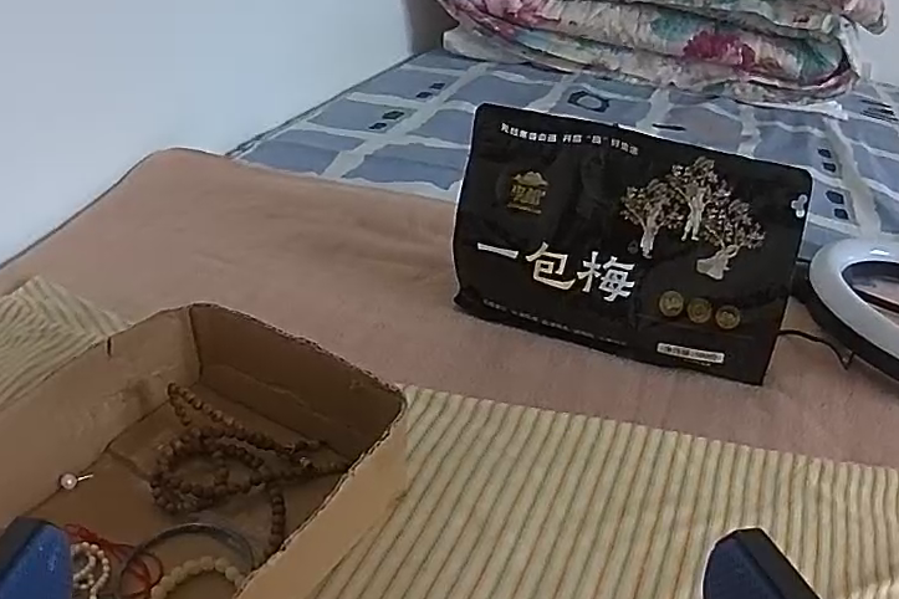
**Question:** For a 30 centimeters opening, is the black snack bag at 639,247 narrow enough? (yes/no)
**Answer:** Yes

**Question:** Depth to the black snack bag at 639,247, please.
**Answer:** I'd estimate 0.493 meters.

